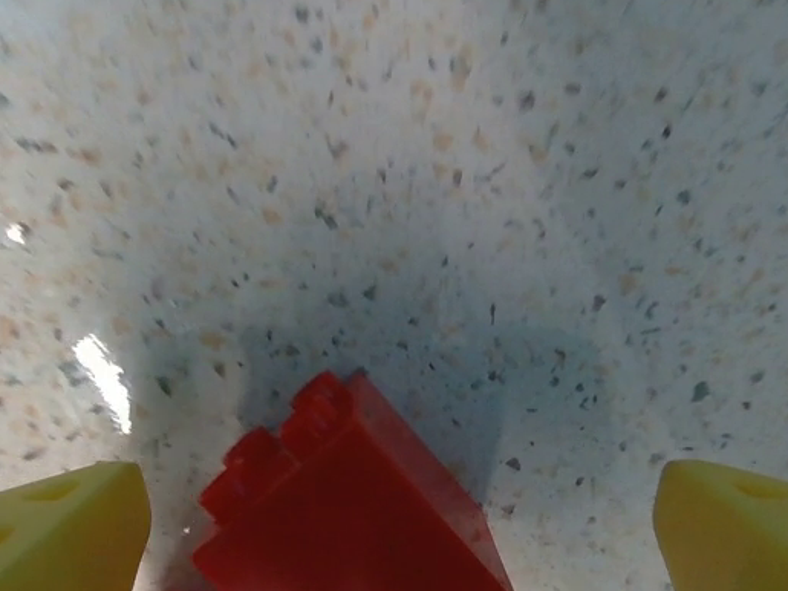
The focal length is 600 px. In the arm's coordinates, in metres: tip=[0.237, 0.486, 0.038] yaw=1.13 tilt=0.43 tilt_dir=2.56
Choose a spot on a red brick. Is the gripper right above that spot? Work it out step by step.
Red brick: pixel (351, 522)
Going straight down, the gripper lands at: (399, 490)
Gap right in the image ~ -0.008 m
Gap up in the image ~ -0.002 m
Image right, in the arm's axes = (cos(yaw), sin(yaw)) = (cos(1.13), sin(1.13)) = (0.427, 0.904)
Image up, in the arm's axes = (-sin(yaw), cos(yaw)) = (-0.904, 0.427)
Move = gap right * image right + gap up * image up = -0.008 * (0.427, 0.904) + (-0.002) * (-0.904, 0.427) = (-0.002, -0.008) m
New position = tip + move = (0.237, 0.486) + (-0.002, -0.008) = (0.235, 0.478) m
Distance to move = sqrt((-0.002)**2 + (-0.008)**2) = 0.008 m
Lined up (within 0.02 m)? 0.008 < 0.02, so yes
